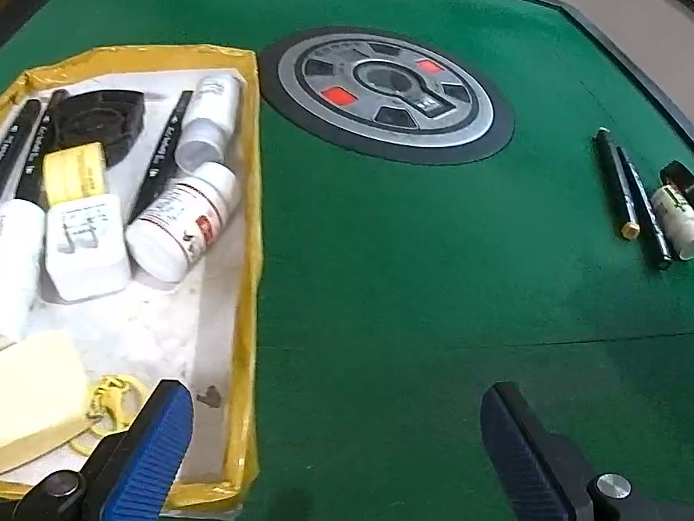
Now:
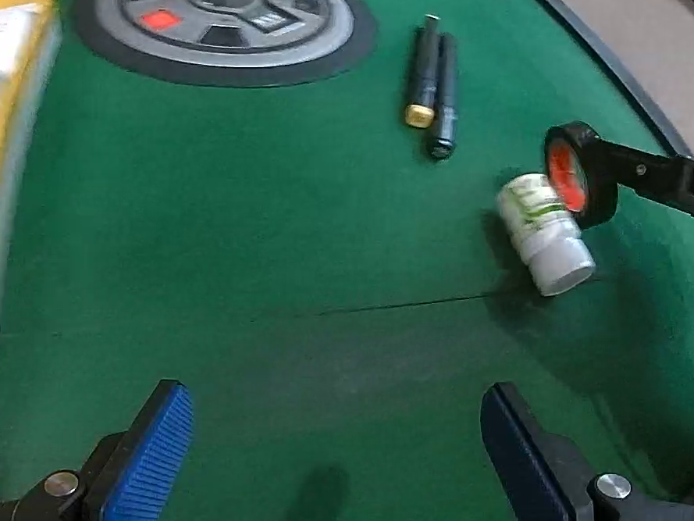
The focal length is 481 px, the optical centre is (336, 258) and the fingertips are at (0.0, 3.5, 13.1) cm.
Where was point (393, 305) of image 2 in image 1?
[561, 343]
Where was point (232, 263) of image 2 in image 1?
[435, 304]
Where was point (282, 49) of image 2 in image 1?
[443, 132]
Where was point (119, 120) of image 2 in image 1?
[324, 182]
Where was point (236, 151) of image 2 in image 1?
[424, 217]
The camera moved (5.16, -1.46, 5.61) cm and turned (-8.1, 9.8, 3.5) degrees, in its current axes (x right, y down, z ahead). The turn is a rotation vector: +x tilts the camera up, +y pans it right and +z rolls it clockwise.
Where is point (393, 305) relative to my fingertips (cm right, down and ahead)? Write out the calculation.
Same point in image 1: (561, 343)
Lens distortion: too large to triangulate
Depth by eye ≈ 20.5 cm
Right of the camera = (x - centre x) · depth / focal length = (393 - 336) · 20.5 / 481 = 2.4 cm
Down from the camera = (y - centre y) · depth / focal length = (305 - 258) · 20.5 / 481 = 2.0 cm
Offset = (right, down, depth) - fingertips = (2.4, 2.0, 20.5) - (0.0, 3.5, 13.1) = (2.4, -1.5, 7.4) cm
Between the fingers? no
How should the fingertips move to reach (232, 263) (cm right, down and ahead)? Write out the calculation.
Same point in image 1: (435, 304)
Lens distortion: small
With the camera's turn undone = (435, 304) rotated by (8.1, -9.8, -3.5) degrees = (352, 232)
Parallax in x = 352 - 232 = 120 px
Pixels from centre = 352 - 336 = 16 px
Depth = (focal length · move right - pixels from centre · move ahead) / parallax = (481 · 5.16 - 16 · 5.61) / 120 = (2481.96 - 89.76) / 120 = 2392.2 / 120 = 19.9 cm
Right of the camera = (x - centre x) · depth / focal length = (232 - 336) · 19.9 / 481 = -4.3 cm
Down from the camera = (y - centre y) · depth / focal length = (263 - 258) · 19.9 / 481 = 0.2 cm
Offset = (right, down, depth) - fingertips = (-4.3, 0.2, 19.9) - (0.0, 3.5, 13.1) = (-4.3, -3.3, 6.8) cm
Between the fingers? no
